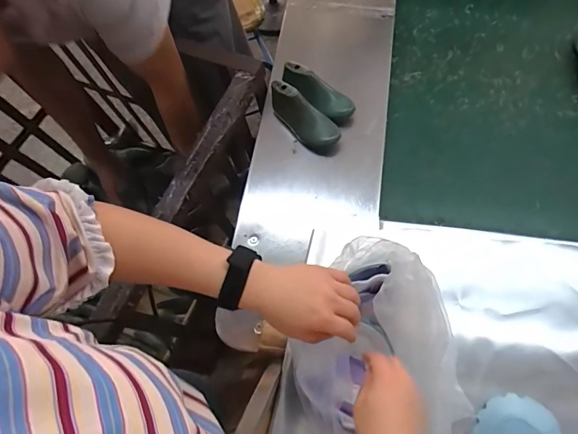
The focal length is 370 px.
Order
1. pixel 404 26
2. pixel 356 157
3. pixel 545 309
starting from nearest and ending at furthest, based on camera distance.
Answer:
pixel 545 309
pixel 356 157
pixel 404 26

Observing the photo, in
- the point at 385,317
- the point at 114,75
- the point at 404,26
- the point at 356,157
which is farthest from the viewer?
the point at 114,75

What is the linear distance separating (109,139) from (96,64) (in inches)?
12.03

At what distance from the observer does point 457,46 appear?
0.775 metres

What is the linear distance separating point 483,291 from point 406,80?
45.3cm

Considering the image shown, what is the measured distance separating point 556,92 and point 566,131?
8.9cm

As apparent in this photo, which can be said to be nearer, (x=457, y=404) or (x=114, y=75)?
(x=457, y=404)

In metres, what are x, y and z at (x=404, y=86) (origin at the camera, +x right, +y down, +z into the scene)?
(0.243, -0.273, 0.753)

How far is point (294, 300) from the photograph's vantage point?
1.227 ft

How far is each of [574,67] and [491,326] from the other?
0.597m

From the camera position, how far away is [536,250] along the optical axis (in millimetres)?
568

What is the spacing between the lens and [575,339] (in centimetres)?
52.6

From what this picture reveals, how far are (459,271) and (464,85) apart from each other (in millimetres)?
406

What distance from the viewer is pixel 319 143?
66.2 centimetres

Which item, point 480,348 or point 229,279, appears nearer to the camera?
point 229,279

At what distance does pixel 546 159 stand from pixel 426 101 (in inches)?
10.11

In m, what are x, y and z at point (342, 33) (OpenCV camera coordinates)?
(0.128, -0.432, 0.857)

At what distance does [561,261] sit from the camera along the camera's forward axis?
562 millimetres

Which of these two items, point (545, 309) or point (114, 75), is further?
point (114, 75)

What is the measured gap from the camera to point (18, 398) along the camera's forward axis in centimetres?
18.7

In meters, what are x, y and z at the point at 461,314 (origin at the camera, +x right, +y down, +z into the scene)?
(0.277, 0.157, 0.566)

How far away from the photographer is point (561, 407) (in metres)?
0.483

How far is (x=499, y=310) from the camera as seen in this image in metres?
0.557
